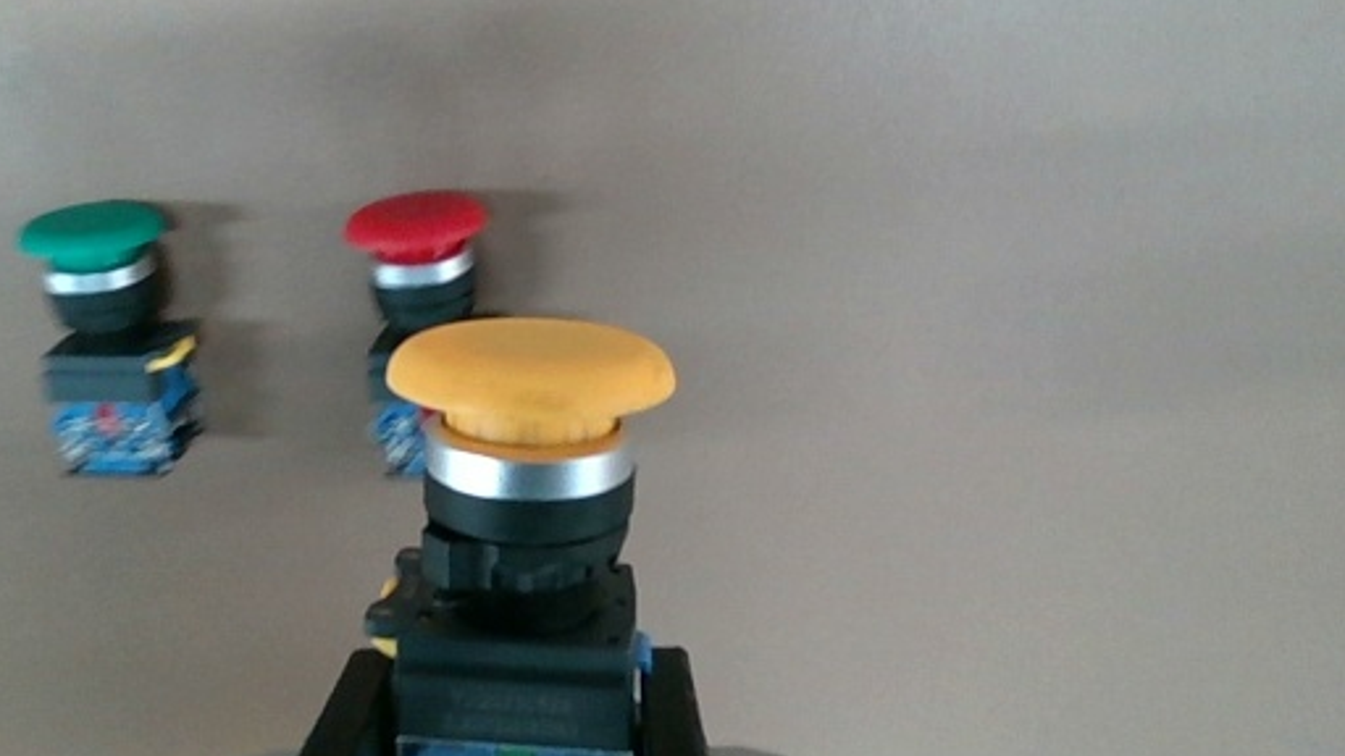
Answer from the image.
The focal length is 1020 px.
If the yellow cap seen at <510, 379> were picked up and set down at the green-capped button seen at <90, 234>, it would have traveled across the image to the left.
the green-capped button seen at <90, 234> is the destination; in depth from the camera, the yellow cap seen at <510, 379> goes farther
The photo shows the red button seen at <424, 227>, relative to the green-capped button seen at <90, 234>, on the right.
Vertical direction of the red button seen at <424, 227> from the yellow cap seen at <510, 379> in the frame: up
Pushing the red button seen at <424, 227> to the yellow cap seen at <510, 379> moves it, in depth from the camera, closer
